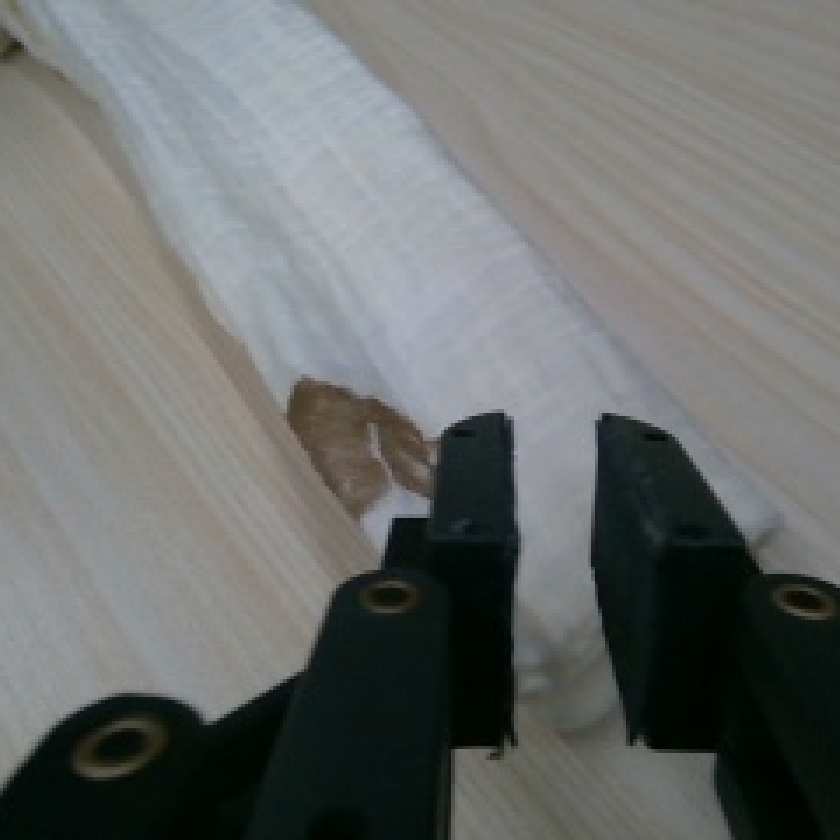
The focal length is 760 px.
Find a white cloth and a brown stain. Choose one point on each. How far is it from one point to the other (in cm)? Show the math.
White cloth: at (379, 288), depth ≈ 18.8 cm
Brown stain: at (369, 449), depth ≈ 16.2 cm
Offset across the image ≈ 3.9 cm
Depth offset = 18.8 − 16.2 = 2.6 cm
Distance = √(offset across the image² + depth offset²) = √(3.9² + 2.6²) = 4.7 cm
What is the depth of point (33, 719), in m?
0.148
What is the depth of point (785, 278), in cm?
19.3
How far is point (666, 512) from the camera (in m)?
0.074
